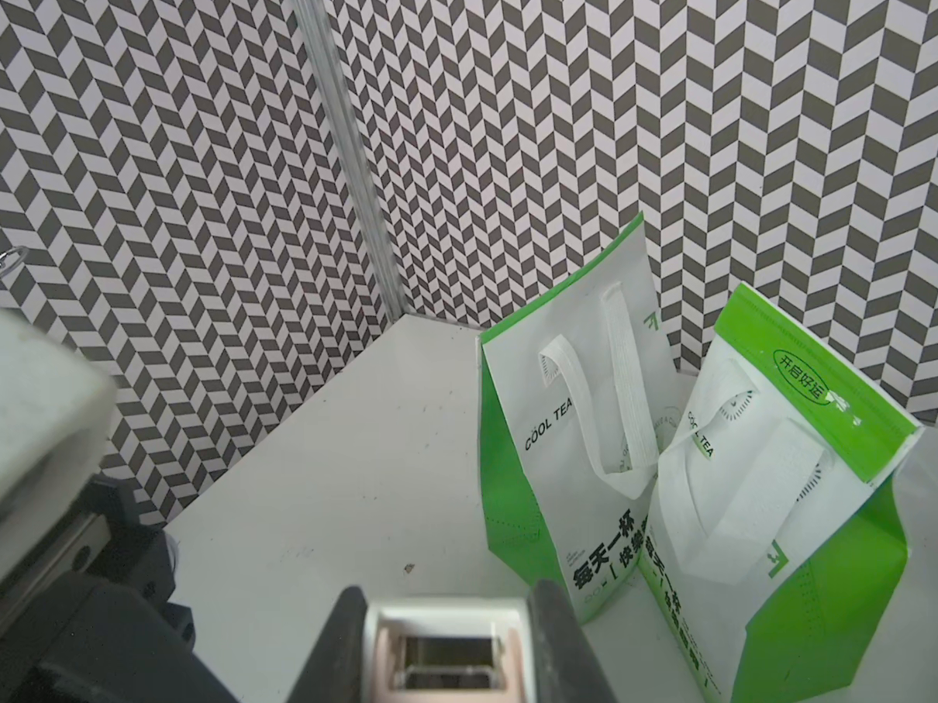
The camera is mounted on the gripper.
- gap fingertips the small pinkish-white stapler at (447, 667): 14mm
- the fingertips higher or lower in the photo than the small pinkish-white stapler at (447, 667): higher
